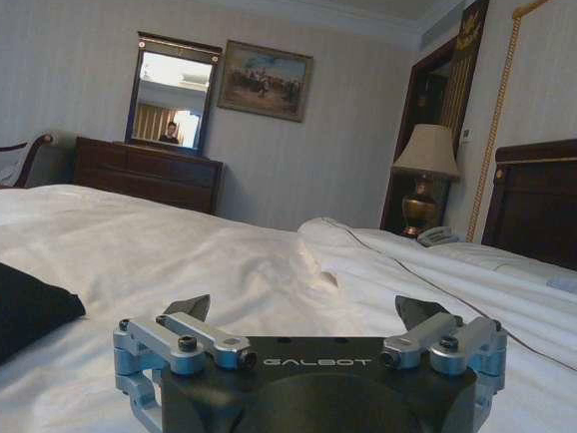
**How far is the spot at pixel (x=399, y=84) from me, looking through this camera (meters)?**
Maybe 3.73 m.

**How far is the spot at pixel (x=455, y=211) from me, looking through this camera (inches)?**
Estimated at 98 in.

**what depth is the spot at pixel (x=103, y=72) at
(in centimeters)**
Maybe 347 cm.

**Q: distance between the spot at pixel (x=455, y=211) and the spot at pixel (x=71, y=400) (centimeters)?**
About 250 cm, straight-line.

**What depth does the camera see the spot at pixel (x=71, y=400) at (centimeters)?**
Approximately 33 cm.

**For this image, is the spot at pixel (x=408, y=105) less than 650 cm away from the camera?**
Yes.

